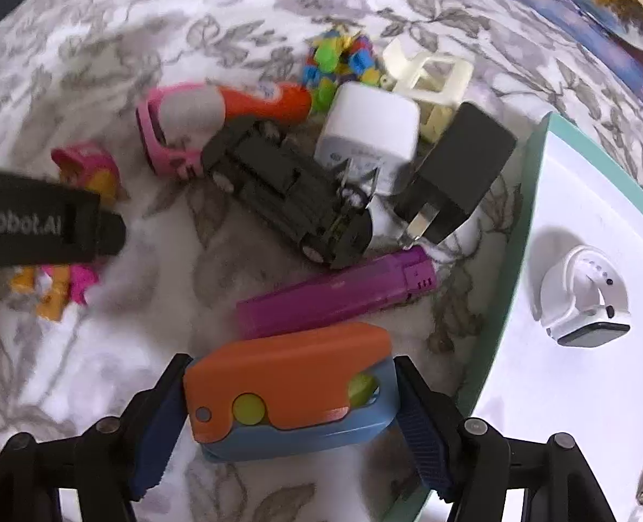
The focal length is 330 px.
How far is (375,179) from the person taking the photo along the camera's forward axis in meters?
0.135

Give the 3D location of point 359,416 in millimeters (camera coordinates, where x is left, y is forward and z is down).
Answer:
(-13, 94, 48)

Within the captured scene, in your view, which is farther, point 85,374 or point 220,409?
point 85,374

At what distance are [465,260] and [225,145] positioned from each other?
114 mm

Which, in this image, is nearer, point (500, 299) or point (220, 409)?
point (220, 409)

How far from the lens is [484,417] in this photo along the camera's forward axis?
11.9 cm

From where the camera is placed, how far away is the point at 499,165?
0.116 metres

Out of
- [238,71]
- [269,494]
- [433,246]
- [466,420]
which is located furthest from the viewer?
[238,71]

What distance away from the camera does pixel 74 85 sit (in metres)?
0.170

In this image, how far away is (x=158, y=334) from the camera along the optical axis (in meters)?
0.124

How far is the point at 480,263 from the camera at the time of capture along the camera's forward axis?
0.144m

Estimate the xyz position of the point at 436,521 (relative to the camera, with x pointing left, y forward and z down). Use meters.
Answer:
(-0.053, 0.104, 0.110)

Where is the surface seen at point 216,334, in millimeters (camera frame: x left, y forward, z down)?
(42, 126, 30)

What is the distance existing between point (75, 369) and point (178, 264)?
0.071 meters

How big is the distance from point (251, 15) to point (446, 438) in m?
0.272

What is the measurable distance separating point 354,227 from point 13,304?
0.181m

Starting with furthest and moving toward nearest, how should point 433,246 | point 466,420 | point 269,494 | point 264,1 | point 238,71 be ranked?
point 264,1 → point 238,71 → point 433,246 → point 269,494 → point 466,420

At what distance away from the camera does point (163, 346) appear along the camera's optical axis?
0.403ft

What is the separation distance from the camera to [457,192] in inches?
4.43

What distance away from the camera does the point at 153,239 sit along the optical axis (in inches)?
5.40

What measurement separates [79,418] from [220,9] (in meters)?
0.289

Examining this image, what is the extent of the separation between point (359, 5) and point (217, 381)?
0.273m

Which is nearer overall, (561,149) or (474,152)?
(474,152)
